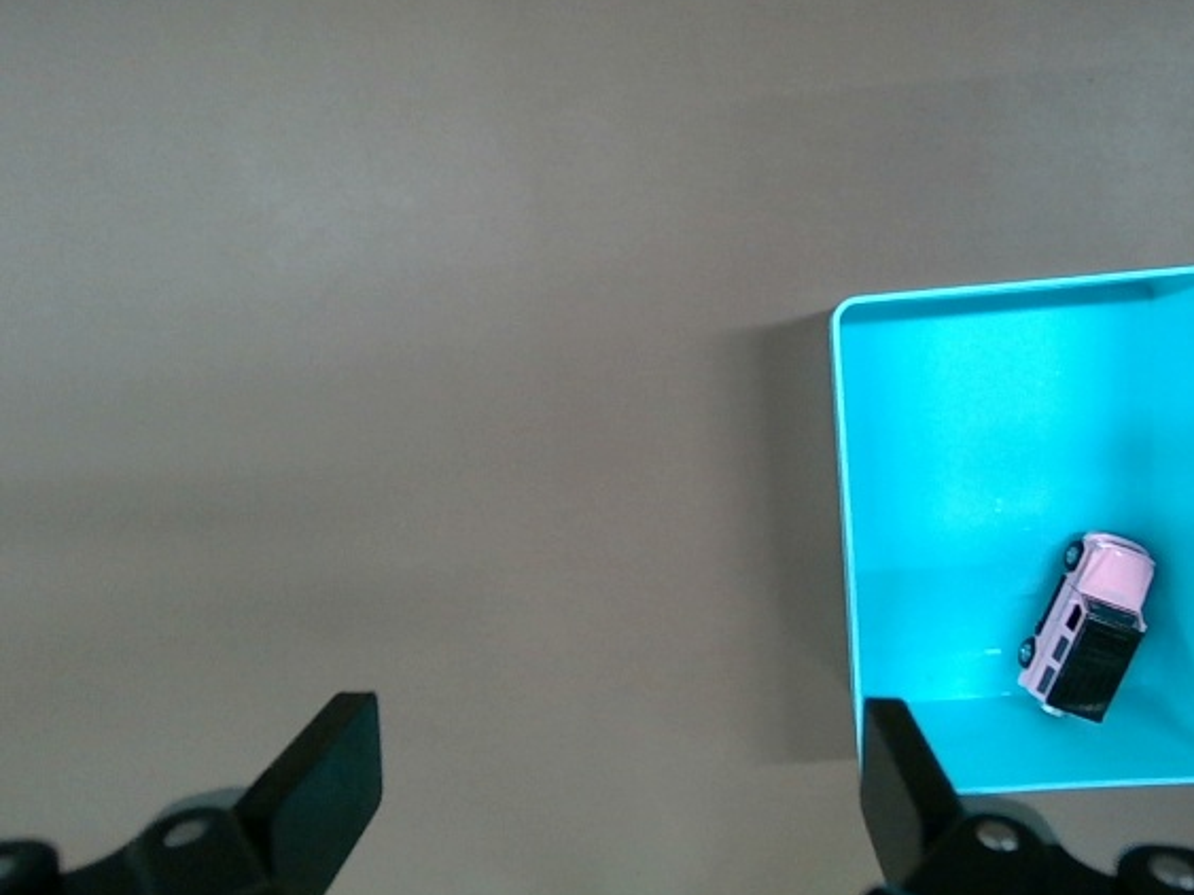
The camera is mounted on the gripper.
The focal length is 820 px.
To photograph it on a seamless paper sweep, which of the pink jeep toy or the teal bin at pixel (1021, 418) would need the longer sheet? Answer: the teal bin
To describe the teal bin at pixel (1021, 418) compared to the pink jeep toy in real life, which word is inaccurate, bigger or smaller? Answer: smaller
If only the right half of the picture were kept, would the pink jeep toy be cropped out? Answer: no
